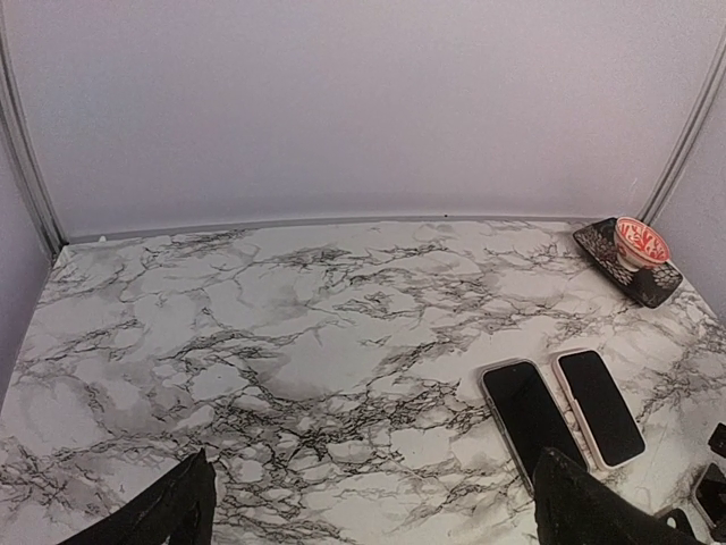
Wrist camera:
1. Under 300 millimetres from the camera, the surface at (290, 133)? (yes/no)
No.
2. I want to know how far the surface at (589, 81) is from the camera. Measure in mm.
496
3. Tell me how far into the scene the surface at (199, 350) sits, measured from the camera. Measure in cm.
37.1
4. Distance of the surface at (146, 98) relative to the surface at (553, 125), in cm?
60.4
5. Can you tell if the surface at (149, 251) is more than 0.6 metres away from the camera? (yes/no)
No.
